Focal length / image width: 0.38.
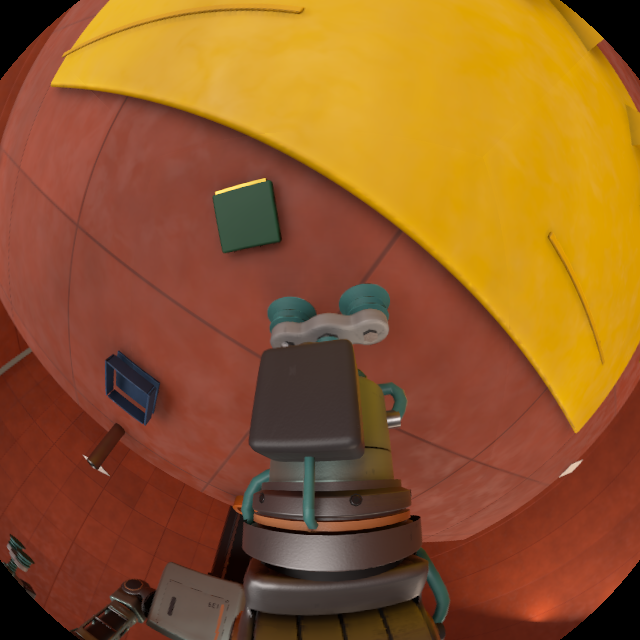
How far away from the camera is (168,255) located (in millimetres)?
173

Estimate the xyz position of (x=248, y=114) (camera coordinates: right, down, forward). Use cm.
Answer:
(-4.8, -13.8, 11.5)

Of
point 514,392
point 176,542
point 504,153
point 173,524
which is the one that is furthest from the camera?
point 173,524

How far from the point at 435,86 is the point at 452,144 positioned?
49mm

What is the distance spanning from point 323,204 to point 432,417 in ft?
0.767

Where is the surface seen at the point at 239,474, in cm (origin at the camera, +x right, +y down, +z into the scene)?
(-11.7, 22.5, 28.8)

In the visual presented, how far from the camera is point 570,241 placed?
129mm

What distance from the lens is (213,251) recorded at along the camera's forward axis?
17.1cm

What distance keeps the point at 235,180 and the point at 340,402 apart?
0.549ft

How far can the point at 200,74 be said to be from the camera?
0.319 feet

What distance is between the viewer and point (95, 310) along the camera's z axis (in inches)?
7.76

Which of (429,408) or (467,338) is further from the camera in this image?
(429,408)

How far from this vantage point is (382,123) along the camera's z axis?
0.380 feet

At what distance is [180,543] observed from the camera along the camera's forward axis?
1.090 metres

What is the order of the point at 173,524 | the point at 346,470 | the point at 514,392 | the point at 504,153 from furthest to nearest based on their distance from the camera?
1. the point at 173,524
2. the point at 514,392
3. the point at 504,153
4. the point at 346,470

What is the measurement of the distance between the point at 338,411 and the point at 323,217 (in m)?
0.139

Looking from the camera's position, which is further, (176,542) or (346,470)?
(176,542)

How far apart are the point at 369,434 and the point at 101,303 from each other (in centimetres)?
29.5

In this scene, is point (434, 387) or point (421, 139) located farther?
point (434, 387)

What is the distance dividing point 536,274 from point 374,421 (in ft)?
0.633

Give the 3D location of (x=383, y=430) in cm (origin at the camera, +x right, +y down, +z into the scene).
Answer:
(2.5, 4.3, 8.6)

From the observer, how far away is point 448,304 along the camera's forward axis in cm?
18.0

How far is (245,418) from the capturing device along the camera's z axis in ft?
0.779
